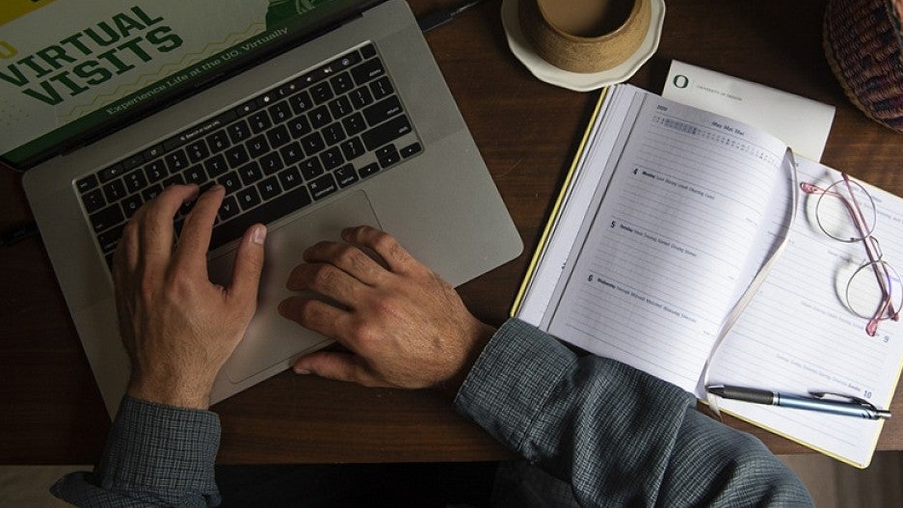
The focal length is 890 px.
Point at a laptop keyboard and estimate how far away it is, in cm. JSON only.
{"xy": [265, 151], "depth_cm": 71.0}
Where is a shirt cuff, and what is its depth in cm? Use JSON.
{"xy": [154, 456], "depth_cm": 66.5}
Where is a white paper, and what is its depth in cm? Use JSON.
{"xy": [754, 105], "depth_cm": 72.8}
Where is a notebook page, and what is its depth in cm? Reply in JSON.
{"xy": [824, 328], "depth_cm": 70.1}
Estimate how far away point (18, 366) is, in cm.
70.7
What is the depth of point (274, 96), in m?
0.714
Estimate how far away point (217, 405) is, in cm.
69.6
